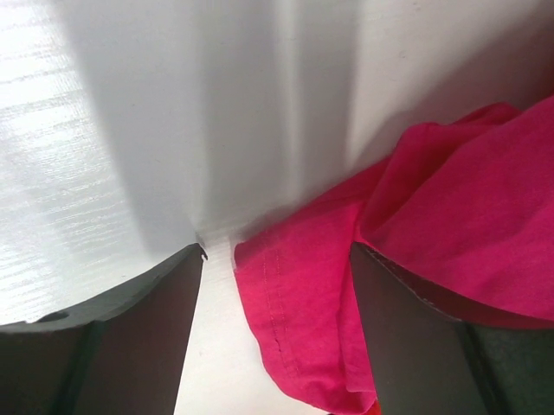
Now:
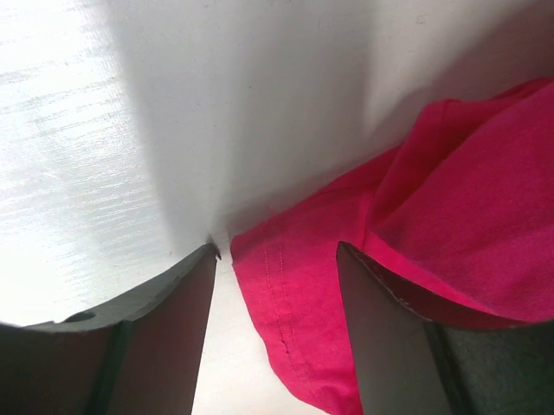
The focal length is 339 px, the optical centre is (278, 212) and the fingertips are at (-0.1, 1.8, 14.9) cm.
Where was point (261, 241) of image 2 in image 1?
[262, 248]
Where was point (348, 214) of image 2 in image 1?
[339, 223]
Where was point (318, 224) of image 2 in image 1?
[312, 231]
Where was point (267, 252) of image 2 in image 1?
[265, 257]
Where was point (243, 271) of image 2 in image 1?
[243, 276]
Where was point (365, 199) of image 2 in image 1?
[352, 210]
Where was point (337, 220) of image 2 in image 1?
[329, 228]
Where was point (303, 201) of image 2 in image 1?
[298, 211]
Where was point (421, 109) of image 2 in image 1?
[401, 130]
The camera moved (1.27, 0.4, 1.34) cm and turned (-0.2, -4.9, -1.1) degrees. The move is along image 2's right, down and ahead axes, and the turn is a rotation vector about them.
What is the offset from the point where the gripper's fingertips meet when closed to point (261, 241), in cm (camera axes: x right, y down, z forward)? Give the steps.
Match in image 1: (262, 248)
Lens distortion: small
Without the rotation = (262, 248) rotated by (0.2, 4.9, 1.1) degrees = (290, 247)
Disparity in x = 290 - 261 = 29 px
Pixels from centre = 290 - 278 = 12 px
Depth = (focal length × move right - pixels from centre × move ahead) / disparity = (339 × 1.27 - 12 × 1.34) / 29 = (430.53 - 16.08) / 29 = 414.45 / 29 = 14.3 cm
Right of the camera = (x - centre x) × depth / focal length = (261 - 278) × 14.3 / 339 = -0.7 cm
Down from the camera = (y - centre y) × depth / focal length = (241 - 212) × 14.3 / 339 = 1.2 cm
Offset = (right, down, depth) - fingertips = (-0.7, 1.2, 14.3) - (-0.1, 1.8, 14.9) = (-0.6, -0.6, -0.6) cm
Would the fingertips close on that exact spot? yes
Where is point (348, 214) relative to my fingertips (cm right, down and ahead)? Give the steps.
Match in image 1: (339, 223)
Lens distortion: small
Without the rotation = (339, 223) rotated by (0.2, 4.9, 1.1) degrees = (369, 223)
Disparity in x = 369 - 348 = 21 px
Pixels from centre = 369 - 278 = 91 px
Depth = (focal length × move right - pixels from centre × move ahead) / disparity = (339 × 1.27 - 91 × 1.34) / 21 = (430.53 - 121.94) / 21 = 308.59 / 21 = 14.7 cm
Right of the camera = (x - centre x) × depth / focal length = (348 - 278) × 14.7 / 339 = 3.0 cm
Down from the camera = (y - centre y) × depth / focal length = (214 - 212) × 14.7 / 339 = 0.1 cm
Offset = (right, down, depth) - fingertips = (3.0, 0.1, 14.7) - (-0.1, 1.8, 14.9) = (3.1, -1.7, -0.2) cm
Would the fingertips close on that exact spot? maybe
